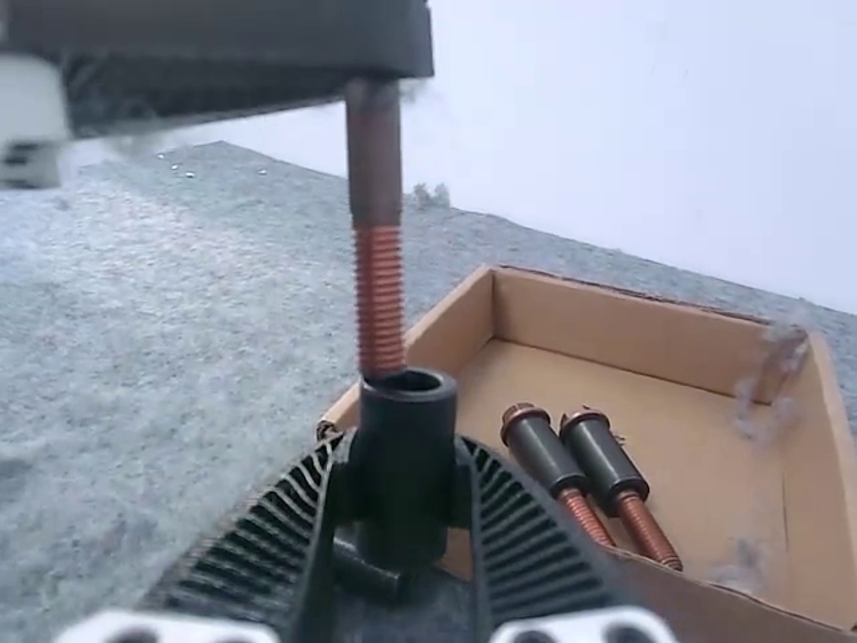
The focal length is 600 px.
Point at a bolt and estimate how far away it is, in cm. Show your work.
Pixel: (620, 488)
Opposite edges: (600, 505), (643, 480)
Size in the image = √((643 − 600)² + (505 − 480)²) = 50 px
Physical size ≈ 1.8 cm
Depth = focal length × physical size ÷ size in the image = 600 × 1.8 ÷ 50 = 21.6 cm
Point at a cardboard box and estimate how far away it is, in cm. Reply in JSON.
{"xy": [747, 468], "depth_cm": 25.7}
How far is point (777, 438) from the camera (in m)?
0.27
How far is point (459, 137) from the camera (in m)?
0.54
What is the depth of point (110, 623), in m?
0.07
